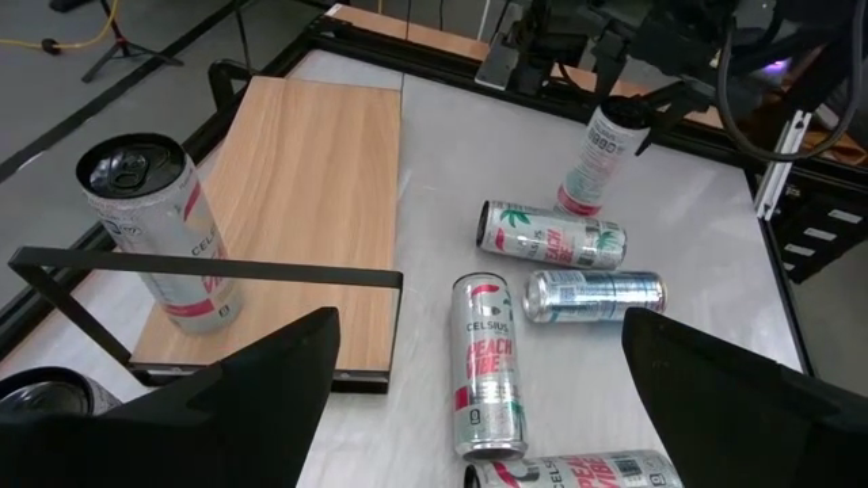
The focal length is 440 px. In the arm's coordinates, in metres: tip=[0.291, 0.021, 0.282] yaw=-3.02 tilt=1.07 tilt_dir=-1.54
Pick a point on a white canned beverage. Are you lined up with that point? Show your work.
White canned beverage: at (529, 232)
Going straight down, the gripper lands: below the picture
Gap right in the picture ≈ 0.126 m
Gap up in the picture ≈ 0.261 m
Picture right, in the arm's axes = (cos(yaw), sin(yaw)) = (cos(-3.02), sin(-3.02)) = (-0.993, -0.121)
Picture up, in the arm's axes = (-sin(yaw), cos(yaw)) = (0.121, -0.993)
Move = gap right * picture right + gap up * picture up = 0.126 * (-0.993, -0.121) + 0.261 * (0.121, -0.993) = (-0.094, -0.274) m
New position = tip + move = (0.291, 0.021) + (-0.094, -0.274) = (0.197, -0.253) m
Length of the move = sqrt((-0.094)^2 + (-0.274)^2) = 0.290 m
Lined up (within 0.02 m)? 0.290 >= 0.02, so no
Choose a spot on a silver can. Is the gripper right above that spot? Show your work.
Silver can: at (571, 296)
Going straight down, the gripper lands: below the picture
Gap right in the picture ≈ 0.160 m
Gap up in the picture ≈ 0.187 m
Picture right, in the arm's axes = (cos(yaw), sin(yaw)) = (cos(-3.02), sin(-3.02)) = (-0.993, -0.121)
Picture up, in the arm's axes = (-sin(yaw), cos(yaw)) = (0.121, -0.993)
Move = gap right * picture right + gap up * picture up = 0.160 * (-0.993, -0.121) + 0.187 * (0.121, -0.993) = (-0.136, -0.205) m
New position = tip + move = (0.291, 0.021) + (-0.136, -0.205) = (0.155, -0.184) m
Length of the move = sqrt((-0.136)^2 + (-0.205)^2) = 0.246 m
Lined up (within 0.02 m)? 0.246 >= 0.02, so no
